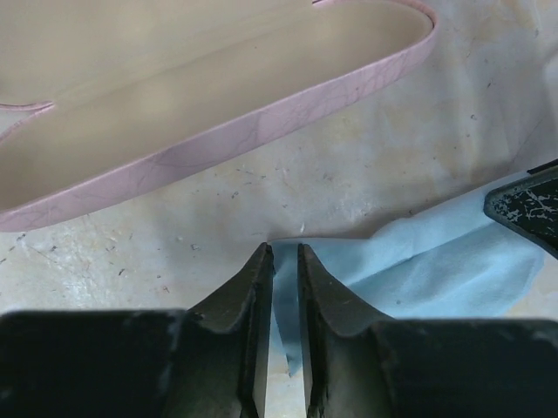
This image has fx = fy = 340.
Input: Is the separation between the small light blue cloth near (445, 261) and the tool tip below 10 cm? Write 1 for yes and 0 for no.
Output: 1
